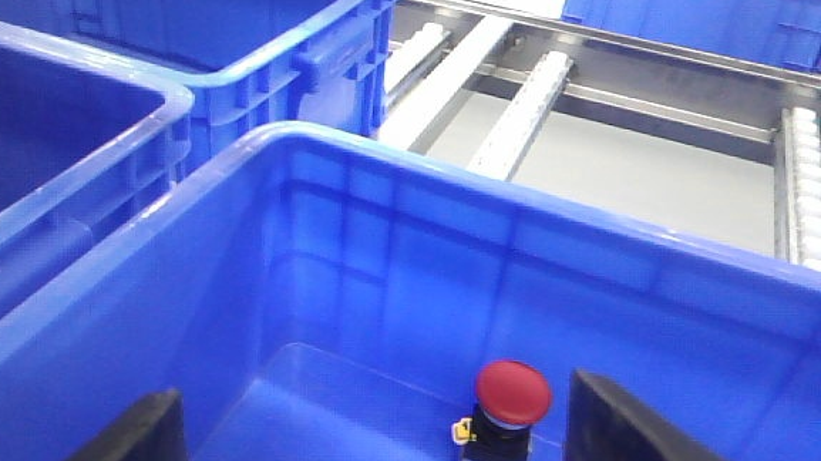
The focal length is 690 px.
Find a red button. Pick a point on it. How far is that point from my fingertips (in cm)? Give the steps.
Where the fingertips would meet: pixel (375, 433), depth: about 11.7 cm
Red button: pixel (512, 390), depth: about 34.5 cm
Forward = object depth - fingertip depth = 34.5 - 11.7 = 22.8 cm
Right of the fingertips: about 6.9 cm
Down from the fingertips: about 4.1 cm
Distance = sqrt(forward^2 + right^2 + down^2) = sqrt(22.8^2 + 6.9^2 + 4.1^2) = 24.2 cm
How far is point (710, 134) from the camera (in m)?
0.85
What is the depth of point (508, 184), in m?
0.34
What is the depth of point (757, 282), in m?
0.30
